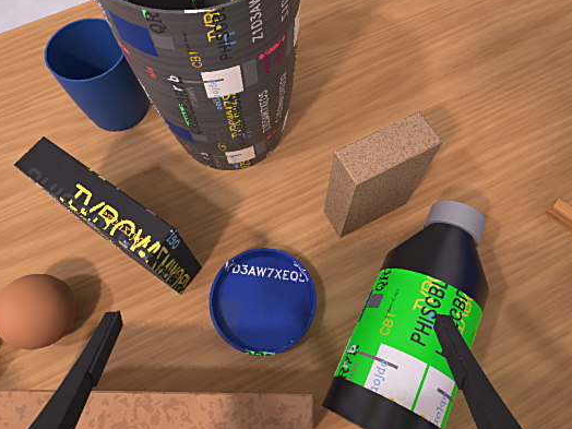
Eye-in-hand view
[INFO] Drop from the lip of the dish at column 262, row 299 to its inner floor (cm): 0.7
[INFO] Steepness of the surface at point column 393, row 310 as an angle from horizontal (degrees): 36
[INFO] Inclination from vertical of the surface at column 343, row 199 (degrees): 0
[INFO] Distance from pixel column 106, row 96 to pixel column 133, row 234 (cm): 11.0
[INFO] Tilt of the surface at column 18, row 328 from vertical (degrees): 54
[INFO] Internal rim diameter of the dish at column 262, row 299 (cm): 5.7
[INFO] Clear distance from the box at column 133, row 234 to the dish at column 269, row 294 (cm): 1.2
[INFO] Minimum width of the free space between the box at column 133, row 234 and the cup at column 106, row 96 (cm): 4.4
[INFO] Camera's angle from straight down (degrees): 22
